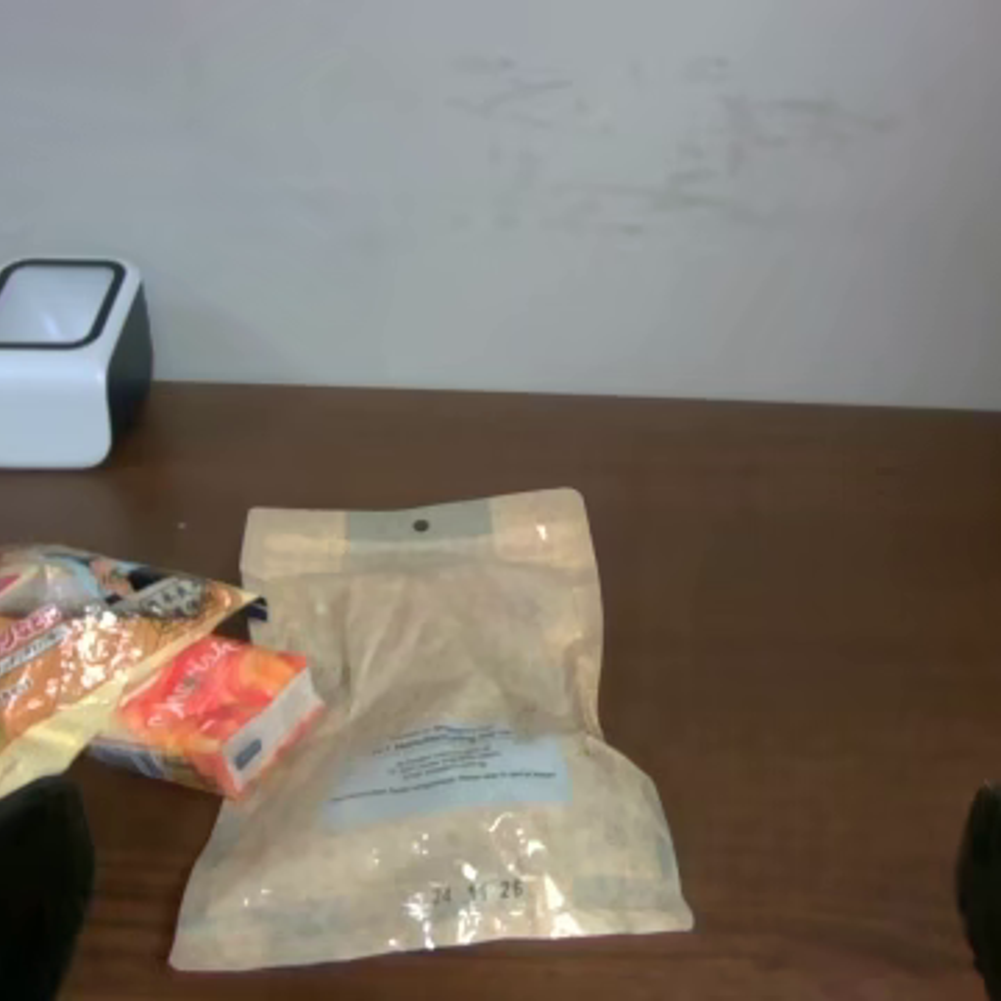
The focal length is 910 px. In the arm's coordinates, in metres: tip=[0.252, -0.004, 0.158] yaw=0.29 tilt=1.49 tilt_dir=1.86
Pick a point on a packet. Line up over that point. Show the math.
Packet: at (451, 824)
Going straight down, the gripper lands: below the image
Error right in the image ~ -0.016 m
Error up in the image ~ 0.118 m
Image right, in the arm's axes = (cos(yaw), sin(yaw)) = (cos(0.29), sin(0.29)) = (0.958, 0.286)
Image up, in the arm's axes = (-sin(yaw), cos(yaw)) = (-0.286, 0.958)
Move = error right * image right + error up * image up = -0.016 * (0.958, 0.286) + 0.118 * (-0.286, 0.958) = (-0.049, 0.108) m
New position = tip + move = (0.252, -0.004) + (-0.049, 0.108) = (0.203, 0.104) m
Length of the move = sqrt((-0.049)**2 + 0.108**2) = 0.119 m
Already lined up (within 0.02 m)? 0.119 >= 0.02, so no
